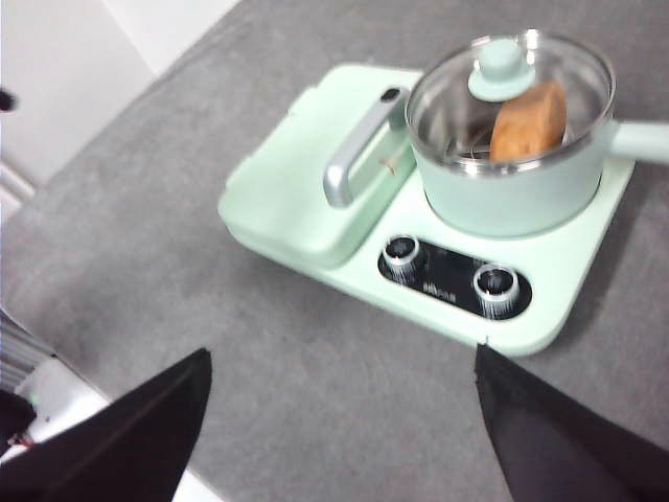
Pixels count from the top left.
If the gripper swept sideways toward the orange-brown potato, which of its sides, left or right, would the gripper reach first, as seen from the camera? Left
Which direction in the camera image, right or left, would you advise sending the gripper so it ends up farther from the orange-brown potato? Left
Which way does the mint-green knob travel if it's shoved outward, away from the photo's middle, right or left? Right
